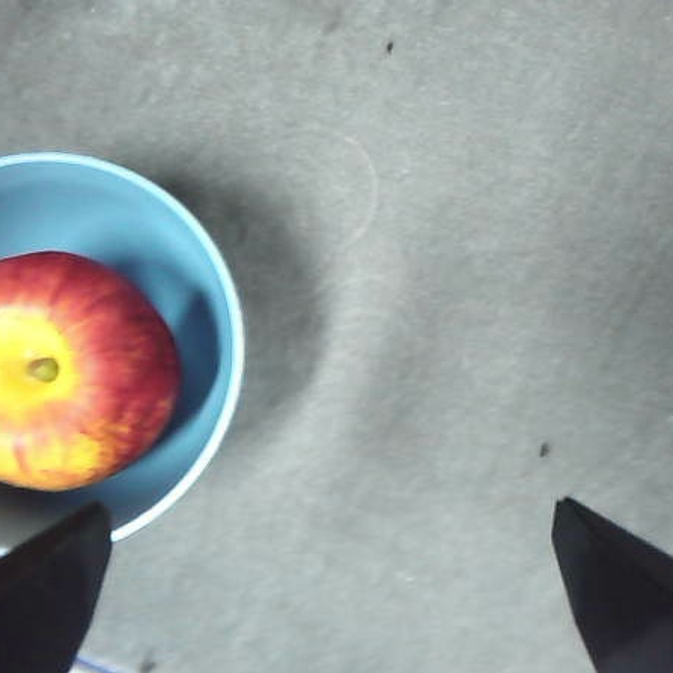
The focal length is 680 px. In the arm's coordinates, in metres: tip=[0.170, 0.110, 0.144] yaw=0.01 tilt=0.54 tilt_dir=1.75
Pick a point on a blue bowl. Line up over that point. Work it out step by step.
Blue bowl: at (30, 202)
Where the gripper would land: (368, 497)
Gap right in the image ≈ -0.110 m
Gap up in the image ≈ 0.097 m
Image right, in the arm's axes = (cos(yaw), sin(yaw)) = (cos(0.01), sin(0.01)) = (1.000, 0.010)
Image up, in the arm's axes = (-sin(yaw), cos(yaw)) = (-0.010, 1.000)
Move = gap right × image right + gap up × image up = -0.110 × (1.000, 0.010) + 0.097 × (-0.010, 1.000) = (-0.111, 0.096) m
Target = tip + move = (0.170, 0.110) + (-0.111, 0.096) = (0.059, 0.206) m
Length of the move = √((-0.111)² + 0.096²) = 0.147 m
Lined up before moving (within 0.02 m)? 0.147 ≥ 0.02, so no
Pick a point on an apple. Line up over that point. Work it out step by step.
Apple: at (47, 380)
Where the gripper would land: (368, 497)
Gap right in the image ≈ -0.088 m
Gap up in the image ≈ 0.035 m
Image right, in the arm's axes = (cos(yaw), sin(yaw)) = (cos(0.01), sin(0.01)) = (1.000, 0.010)
Image up, in the arm's axes = (-sin(yaw), cos(yaw)) = (-0.010, 1.000)
Move = gap right × image right + gap up × image up = -0.088 × (1.000, 0.010) + 0.035 × (-0.010, 1.000) = (-0.088, 0.034) m
Target = tip + move = (0.170, 0.110) + (-0.088, 0.034) = (0.082, 0.144) m
Length of the move = √((-0.088)² + 0.034²) = 0.094 m
Lined up before moving (within 0.02 m)? 0.094 ≥ 0.02, so no
